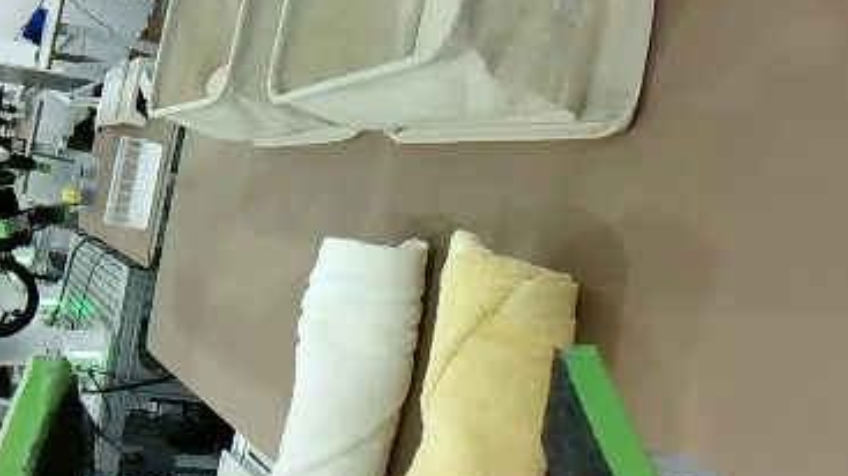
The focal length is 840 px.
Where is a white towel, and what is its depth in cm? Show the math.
Location: (352, 370)
Edges: (294, 371), (408, 390)
Apparent size = sqrt((408 - 294)^2 + (390 - 371)^2) = 116 px
True size: about 8.2 cm
Distance = focal length * true size / apparent size = 840 * 8.2 / 116 = 59.4 cm
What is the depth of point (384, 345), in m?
0.568
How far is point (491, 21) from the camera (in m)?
0.411
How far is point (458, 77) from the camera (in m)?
0.441
